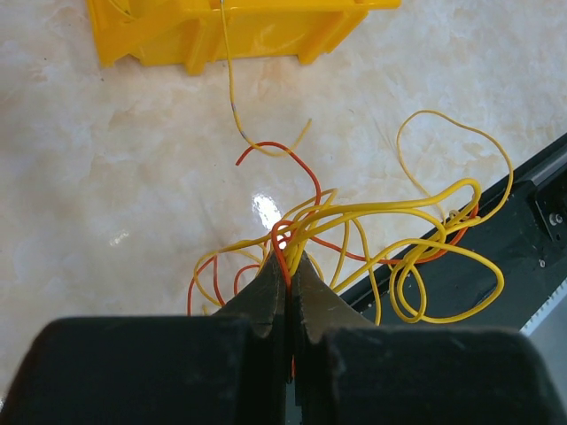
[request] i need the depth for point <472, 116>
In cm, please. Roughly is fine. Tell me briefly.
[reply] Around 35cm.
[request] From the viewpoint of this shot, is point <100, 310> under 32cm away?
[reply] yes
[request] How far from the camera would you say point <31, 210> is (cm)? Roughly is fine. Tell me briefly.
[reply] 19cm, roughly.
[request] Given point <50, 128> and point <151, 18>, return the one farther from the camera. Answer in a sentence.
[reply] Point <50, 128> is more distant.
[request] Give me the depth of point <71, 99>. In cm, please. Roughly is fine. Tell me briefly.
[reply] Around 21cm.
